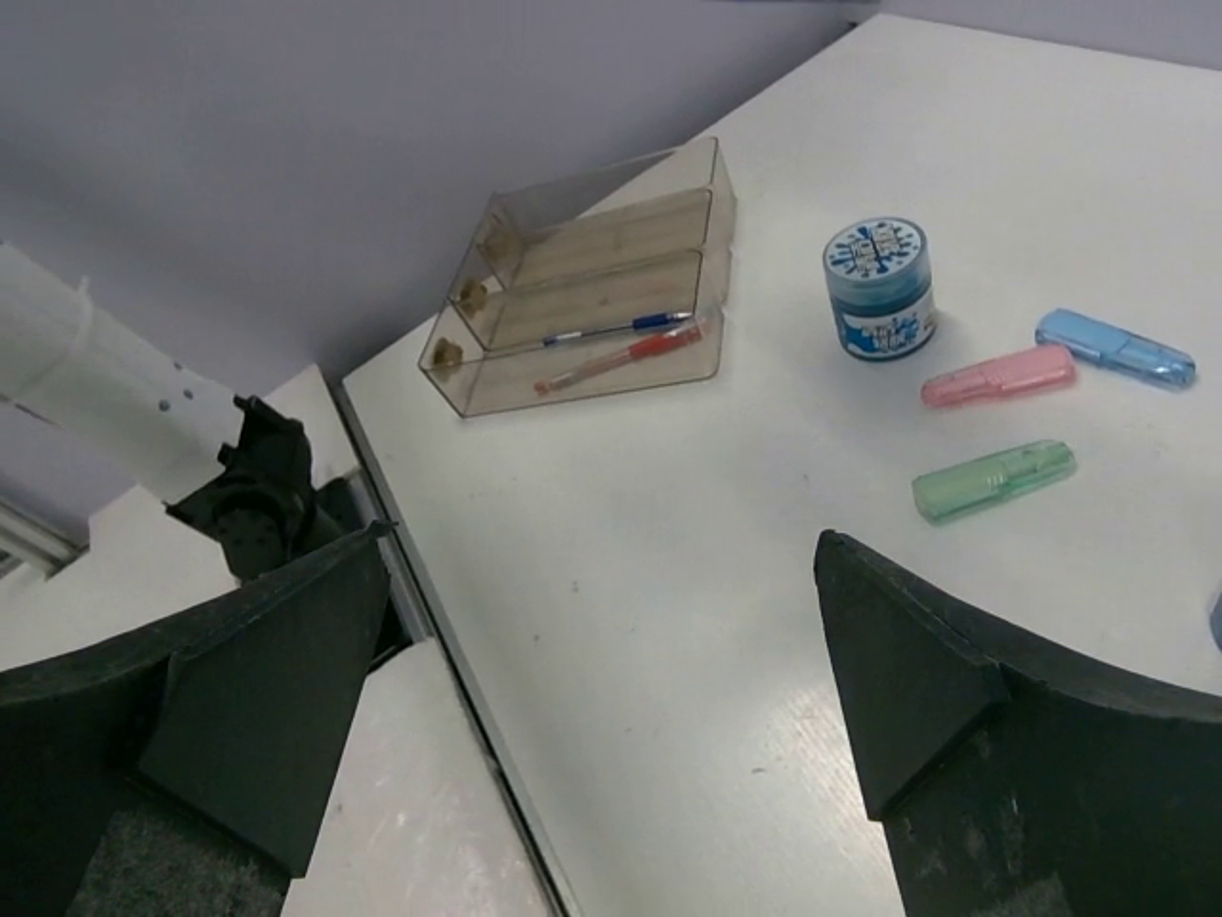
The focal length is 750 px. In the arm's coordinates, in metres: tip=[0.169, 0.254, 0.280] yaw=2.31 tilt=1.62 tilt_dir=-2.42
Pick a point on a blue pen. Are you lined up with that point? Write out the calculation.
Blue pen: at (1096, 342)
Where the gripper would land if lowered vertically: (836, 876)
Offset right in the picture ~ 0.203 m
Offset up in the picture ~ 0.256 m
Picture right, in the arm's axes = (cos(yaw), sin(yaw)) = (cos(2.31), sin(2.31)) = (-0.674, 0.739)
Picture up, in the arm's axes = (-sin(yaw), cos(yaw)) = (-0.739, -0.674)
Move = offset right * picture right + offset up * picture up = 0.203 * (-0.674, 0.739) + 0.256 * (-0.739, -0.674) = (-0.326, -0.023) m
New position = tip + move = (0.169, 0.254) + (-0.326, -0.023) = (-0.157, 0.231) m
Distance to move = sqrt((-0.326)**2 + (-0.023)**2) = 0.327 m
Lined up (within 0.02 m)? 0.327 >= 0.02, so no
